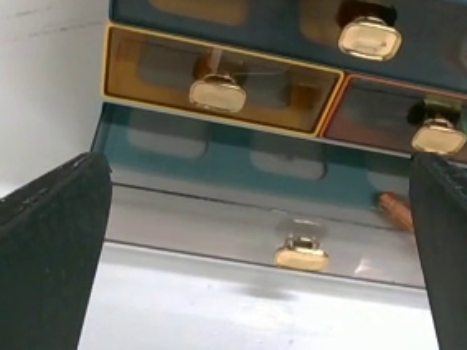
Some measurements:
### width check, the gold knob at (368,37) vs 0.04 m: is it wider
No

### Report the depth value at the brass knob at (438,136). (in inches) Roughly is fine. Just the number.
19

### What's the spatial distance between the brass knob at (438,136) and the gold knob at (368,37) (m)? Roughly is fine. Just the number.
0.11

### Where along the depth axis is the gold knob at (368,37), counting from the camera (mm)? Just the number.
408

